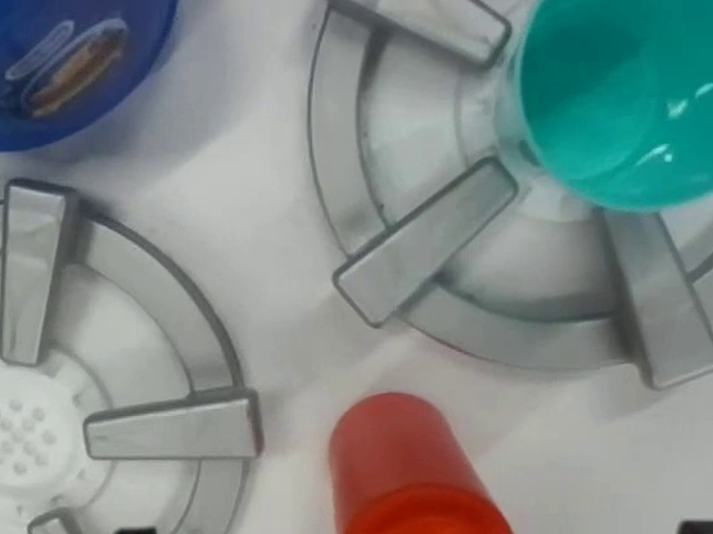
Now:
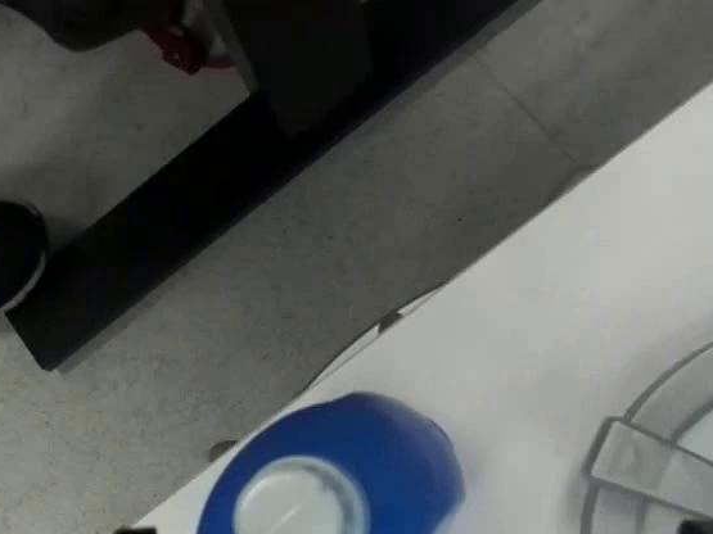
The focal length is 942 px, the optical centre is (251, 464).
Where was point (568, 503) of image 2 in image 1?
[304, 33]
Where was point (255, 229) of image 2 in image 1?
out of view
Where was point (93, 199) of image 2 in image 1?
out of view
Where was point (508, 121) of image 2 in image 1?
out of view
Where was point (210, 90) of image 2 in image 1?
out of view
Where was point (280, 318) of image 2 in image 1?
out of view
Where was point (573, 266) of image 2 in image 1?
out of view
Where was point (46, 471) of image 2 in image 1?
out of view
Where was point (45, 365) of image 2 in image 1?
out of view
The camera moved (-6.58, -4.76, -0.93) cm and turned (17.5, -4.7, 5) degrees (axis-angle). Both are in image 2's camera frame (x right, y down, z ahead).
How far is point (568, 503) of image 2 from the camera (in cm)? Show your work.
In image 1: (304, 33)
Lens distortion: small
Without the rotation = (304, 33) rotated by (-17.5, 4.7, -5) degrees = (352, 339)
Parallax in x = 352 - 568 = -216 px
Pixels from centre = 352 - 251 = 101 px
Depth = (focal length · move right - pixels from centre · move ahead) / parallax = (942 · (-6.58) - 101 · (-0.93)) / (-216) = (-6198.36 - (-93.93)) / (-216) = -6104.43 / (-216) = 28.3 cm
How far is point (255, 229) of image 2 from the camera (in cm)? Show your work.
In image 1: out of view, so can't triangulate
Depth by eye ≈ 78.0 cm
